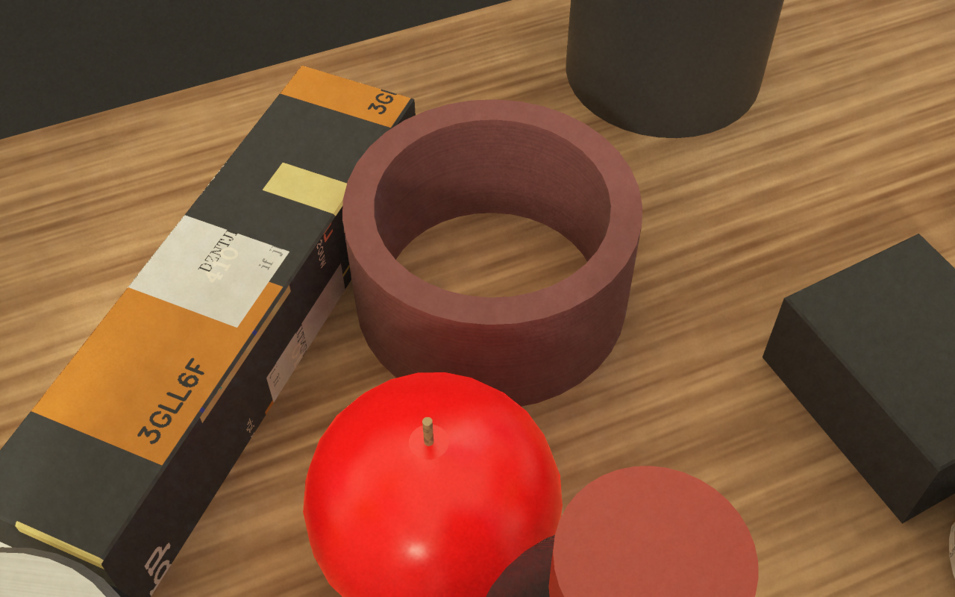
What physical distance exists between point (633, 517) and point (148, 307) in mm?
214

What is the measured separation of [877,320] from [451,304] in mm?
132

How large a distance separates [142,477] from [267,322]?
0.061 meters

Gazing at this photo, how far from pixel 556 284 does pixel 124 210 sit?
18.0cm

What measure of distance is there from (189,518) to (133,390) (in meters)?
0.043

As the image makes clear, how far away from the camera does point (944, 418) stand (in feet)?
1.040

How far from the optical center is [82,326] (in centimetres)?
38.1

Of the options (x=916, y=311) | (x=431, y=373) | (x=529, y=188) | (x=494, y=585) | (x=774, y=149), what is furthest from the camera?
(x=774, y=149)

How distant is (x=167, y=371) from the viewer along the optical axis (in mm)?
322

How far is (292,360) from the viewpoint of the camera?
36.4cm

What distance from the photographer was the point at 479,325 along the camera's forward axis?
12.70 inches

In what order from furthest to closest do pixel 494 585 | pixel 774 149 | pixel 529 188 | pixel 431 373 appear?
pixel 774 149 > pixel 529 188 > pixel 431 373 > pixel 494 585

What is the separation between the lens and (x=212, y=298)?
0.338 meters

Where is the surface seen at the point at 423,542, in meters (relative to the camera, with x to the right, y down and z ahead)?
(-0.013, 0.060, 0.269)

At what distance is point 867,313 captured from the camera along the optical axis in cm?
34.0

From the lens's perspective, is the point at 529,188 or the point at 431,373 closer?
the point at 431,373

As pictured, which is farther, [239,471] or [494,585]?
[239,471]

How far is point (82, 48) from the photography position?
2.215ft

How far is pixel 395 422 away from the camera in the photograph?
283mm

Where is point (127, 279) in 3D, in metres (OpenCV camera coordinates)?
(-0.126, -0.007, 0.393)

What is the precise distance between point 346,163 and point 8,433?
0.464 feet

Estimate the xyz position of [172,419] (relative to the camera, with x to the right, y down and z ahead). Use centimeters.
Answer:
(-8.7, 3.5, 31.2)

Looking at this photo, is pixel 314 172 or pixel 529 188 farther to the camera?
pixel 529 188
